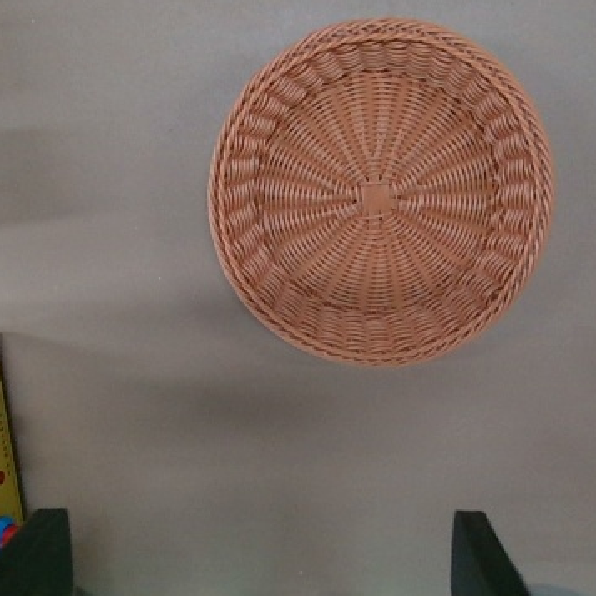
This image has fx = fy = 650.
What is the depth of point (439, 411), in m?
0.656
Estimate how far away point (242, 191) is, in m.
0.575
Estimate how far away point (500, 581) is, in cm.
11.6
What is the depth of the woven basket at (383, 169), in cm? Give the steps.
Physical span ~ 28.9 cm
Edges: (380, 20), (380, 364)
Apparent span = 364 - 20 = 344 px
Distance from the camera = focal length * physical span / apparent span = 650 * 28.9 / 344 = 54.6 cm
